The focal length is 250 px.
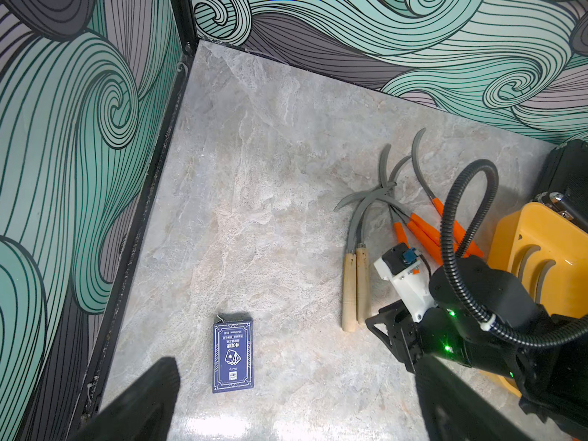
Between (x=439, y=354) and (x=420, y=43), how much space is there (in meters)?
0.539

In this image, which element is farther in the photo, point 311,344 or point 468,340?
point 311,344

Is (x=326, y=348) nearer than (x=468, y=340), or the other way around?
(x=468, y=340)

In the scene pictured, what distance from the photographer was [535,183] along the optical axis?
61.4 centimetres

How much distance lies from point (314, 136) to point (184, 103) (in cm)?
26.2

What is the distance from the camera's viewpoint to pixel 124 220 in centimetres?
43.2

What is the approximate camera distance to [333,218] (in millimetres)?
483

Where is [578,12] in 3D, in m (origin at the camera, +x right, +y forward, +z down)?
(0.491, 0.428, -0.335)

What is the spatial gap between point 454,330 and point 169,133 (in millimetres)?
535

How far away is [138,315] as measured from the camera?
380 millimetres

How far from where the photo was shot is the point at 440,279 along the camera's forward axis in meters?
0.253

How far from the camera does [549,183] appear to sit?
1.869 ft

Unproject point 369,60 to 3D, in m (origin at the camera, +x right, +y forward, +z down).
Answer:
(0.166, 0.549, -0.330)

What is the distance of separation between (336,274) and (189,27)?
22.07 inches

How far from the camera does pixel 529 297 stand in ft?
0.689

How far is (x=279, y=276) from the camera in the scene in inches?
17.16

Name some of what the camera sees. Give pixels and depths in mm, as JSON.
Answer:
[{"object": "blue card box", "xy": [233, 357], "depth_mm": 373}]

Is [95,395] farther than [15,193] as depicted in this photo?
Yes
